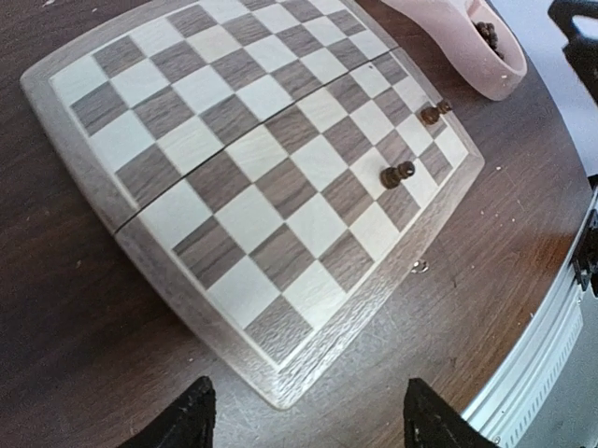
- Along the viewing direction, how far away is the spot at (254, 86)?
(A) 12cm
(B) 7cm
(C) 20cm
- C
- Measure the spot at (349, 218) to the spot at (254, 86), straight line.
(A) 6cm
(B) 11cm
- B
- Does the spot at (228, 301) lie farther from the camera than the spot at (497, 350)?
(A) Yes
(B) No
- B
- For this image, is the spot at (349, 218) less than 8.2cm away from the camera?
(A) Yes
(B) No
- B
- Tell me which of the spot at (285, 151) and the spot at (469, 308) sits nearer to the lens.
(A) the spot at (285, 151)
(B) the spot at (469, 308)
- A
